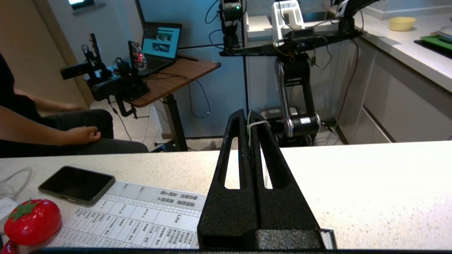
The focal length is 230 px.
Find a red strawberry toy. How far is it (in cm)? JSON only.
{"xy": [33, 220], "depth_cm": 39.9}
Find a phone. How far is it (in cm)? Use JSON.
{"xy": [76, 184], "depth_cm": 52.1}
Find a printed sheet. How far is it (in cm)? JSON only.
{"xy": [137, 215], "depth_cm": 45.4}
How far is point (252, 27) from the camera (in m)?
1.590
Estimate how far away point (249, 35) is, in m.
1.555
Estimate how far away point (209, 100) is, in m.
1.837
